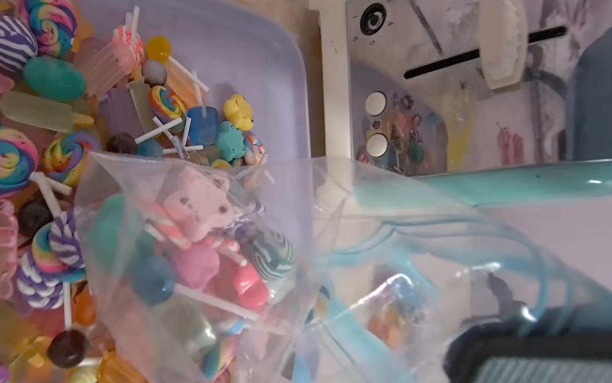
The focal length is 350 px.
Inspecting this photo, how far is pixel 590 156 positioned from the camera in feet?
0.729

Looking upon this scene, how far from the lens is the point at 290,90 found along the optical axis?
0.933 feet

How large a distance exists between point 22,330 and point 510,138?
0.854 ft

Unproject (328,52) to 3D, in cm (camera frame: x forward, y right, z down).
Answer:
(27.9, 1.3, -9.6)

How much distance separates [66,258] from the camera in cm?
10.9

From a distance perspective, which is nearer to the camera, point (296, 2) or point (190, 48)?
point (190, 48)

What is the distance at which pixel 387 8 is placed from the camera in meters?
0.266

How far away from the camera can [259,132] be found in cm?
25.5

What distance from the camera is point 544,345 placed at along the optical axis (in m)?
0.090

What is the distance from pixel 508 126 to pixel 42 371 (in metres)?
0.262

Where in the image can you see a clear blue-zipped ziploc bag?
[314, 311]

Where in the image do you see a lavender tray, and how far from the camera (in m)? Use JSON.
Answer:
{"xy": [227, 36], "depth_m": 0.237}

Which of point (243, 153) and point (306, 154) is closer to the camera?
point (243, 153)

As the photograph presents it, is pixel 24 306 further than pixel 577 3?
No

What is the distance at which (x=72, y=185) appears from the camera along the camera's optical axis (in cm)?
12.6

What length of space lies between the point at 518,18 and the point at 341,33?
104mm

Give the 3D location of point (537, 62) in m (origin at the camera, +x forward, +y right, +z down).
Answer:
(0.229, 0.122, -0.065)

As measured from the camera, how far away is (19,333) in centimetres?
10.4

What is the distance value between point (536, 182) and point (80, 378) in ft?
0.839
